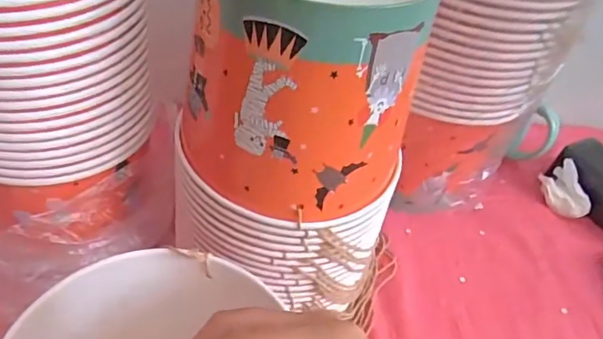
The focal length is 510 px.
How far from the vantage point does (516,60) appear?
1.362ft

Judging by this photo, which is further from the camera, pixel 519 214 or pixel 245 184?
pixel 519 214

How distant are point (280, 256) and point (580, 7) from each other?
28.9 centimetres

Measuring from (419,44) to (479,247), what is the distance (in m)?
0.316

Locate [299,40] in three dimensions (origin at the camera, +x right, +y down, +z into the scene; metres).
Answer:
(-0.002, -0.062, 0.246)

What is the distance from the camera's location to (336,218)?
12.54 inches

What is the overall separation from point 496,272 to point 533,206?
0.111 meters

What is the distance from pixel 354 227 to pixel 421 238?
21.4 centimetres

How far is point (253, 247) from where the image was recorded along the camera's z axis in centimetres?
33.0

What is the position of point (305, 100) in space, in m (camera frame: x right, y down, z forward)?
(0.001, -0.035, 0.263)

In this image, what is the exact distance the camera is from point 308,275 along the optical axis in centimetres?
34.9

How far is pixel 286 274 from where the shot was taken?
346mm

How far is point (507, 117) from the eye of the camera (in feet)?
1.511

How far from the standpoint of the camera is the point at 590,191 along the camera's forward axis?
58.0cm

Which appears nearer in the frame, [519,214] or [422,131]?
[422,131]

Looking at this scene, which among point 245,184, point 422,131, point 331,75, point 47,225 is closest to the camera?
point 331,75

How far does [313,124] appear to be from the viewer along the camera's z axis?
272mm

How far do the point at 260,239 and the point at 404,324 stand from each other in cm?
19.4

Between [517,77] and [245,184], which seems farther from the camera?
[517,77]

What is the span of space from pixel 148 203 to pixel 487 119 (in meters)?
0.296

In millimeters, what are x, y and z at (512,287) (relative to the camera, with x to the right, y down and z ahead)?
(196, 112, 502)

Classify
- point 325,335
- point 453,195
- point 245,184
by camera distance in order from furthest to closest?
point 453,195
point 245,184
point 325,335

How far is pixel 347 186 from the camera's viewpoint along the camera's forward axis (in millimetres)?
309
